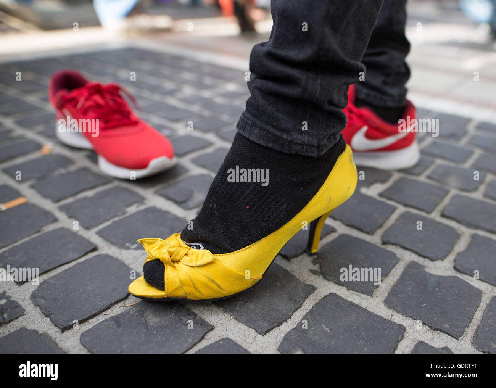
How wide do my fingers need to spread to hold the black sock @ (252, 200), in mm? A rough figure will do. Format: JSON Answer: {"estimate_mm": 80}
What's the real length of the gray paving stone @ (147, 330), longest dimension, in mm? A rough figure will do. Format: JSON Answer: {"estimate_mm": 113}
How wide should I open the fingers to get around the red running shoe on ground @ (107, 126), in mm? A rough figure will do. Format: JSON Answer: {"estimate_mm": 91}
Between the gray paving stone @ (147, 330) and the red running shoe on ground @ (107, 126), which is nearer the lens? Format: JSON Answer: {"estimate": "gray paving stone"}
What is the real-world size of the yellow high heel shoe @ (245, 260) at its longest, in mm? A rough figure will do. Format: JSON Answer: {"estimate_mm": 221}
